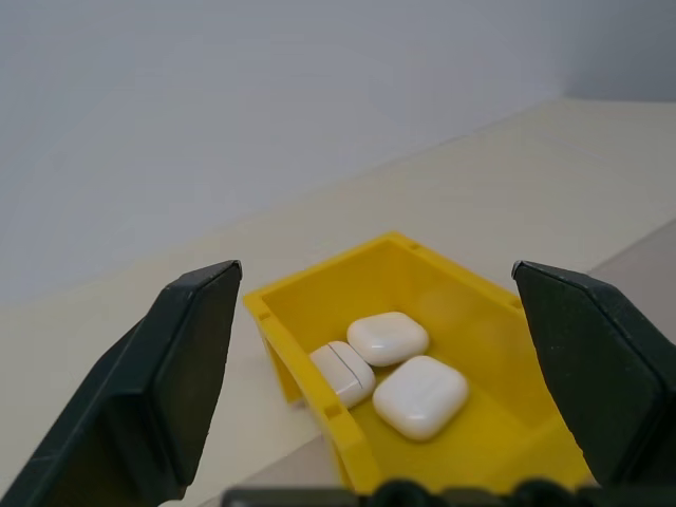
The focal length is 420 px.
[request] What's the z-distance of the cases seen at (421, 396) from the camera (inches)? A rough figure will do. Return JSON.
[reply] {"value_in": 9}
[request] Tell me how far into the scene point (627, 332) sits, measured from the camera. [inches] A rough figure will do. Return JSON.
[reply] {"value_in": 3}
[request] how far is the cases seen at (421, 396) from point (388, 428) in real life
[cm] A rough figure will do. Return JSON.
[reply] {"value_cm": 3}
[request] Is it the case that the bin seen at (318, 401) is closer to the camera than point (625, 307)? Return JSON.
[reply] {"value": false}
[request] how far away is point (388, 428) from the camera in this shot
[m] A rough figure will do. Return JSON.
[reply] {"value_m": 0.23}
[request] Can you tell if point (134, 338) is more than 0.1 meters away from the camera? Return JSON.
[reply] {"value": false}
